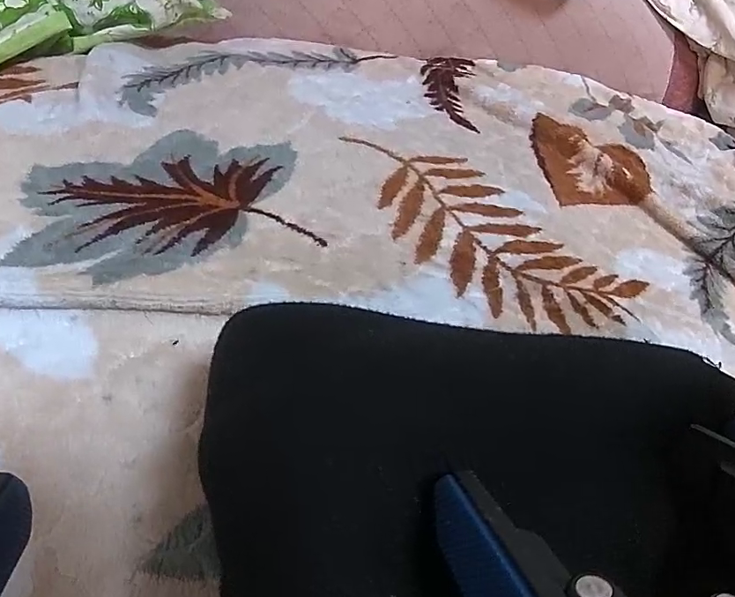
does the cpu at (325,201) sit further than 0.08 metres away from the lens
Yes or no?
Not in view
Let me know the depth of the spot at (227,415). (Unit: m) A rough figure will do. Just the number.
0.14
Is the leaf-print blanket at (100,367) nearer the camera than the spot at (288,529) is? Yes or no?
No
